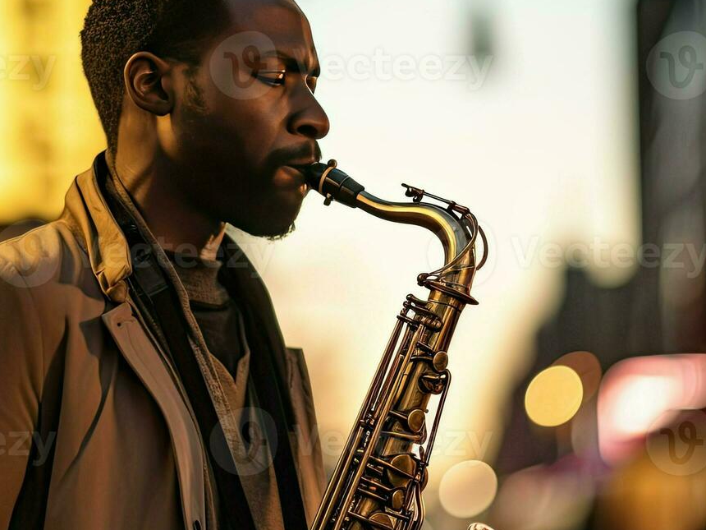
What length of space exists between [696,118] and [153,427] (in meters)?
17.8

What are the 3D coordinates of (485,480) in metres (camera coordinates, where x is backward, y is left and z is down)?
(-21.05, -2.41, 3.93)

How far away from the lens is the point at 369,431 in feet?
8.67

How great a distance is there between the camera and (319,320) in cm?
724

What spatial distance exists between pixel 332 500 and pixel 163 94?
97cm

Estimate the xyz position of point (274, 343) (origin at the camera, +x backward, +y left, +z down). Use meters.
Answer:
(-2.76, 0.19, 0.19)

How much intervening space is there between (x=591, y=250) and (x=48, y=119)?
13.9 ft

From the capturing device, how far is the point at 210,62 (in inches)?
96.2

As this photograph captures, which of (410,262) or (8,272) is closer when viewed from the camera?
(8,272)

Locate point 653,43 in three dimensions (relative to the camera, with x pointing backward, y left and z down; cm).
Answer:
(-1945, -498, -367)

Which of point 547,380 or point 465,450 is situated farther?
point 547,380

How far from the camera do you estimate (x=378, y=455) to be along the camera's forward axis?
2.62 meters

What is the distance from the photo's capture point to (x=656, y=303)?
17.1 m

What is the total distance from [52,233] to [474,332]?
21.8 feet

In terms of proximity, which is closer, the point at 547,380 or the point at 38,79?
the point at 38,79

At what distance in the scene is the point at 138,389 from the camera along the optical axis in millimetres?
2216

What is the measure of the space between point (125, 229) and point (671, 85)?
15.4 meters

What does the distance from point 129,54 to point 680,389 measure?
10777 mm

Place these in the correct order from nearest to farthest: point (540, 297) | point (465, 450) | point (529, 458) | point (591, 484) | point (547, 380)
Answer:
point (591, 484)
point (465, 450)
point (529, 458)
point (547, 380)
point (540, 297)

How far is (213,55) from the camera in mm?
2445

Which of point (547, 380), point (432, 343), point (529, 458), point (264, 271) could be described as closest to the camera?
point (432, 343)

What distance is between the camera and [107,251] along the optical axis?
7.64 feet

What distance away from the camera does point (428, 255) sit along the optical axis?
13.0 feet
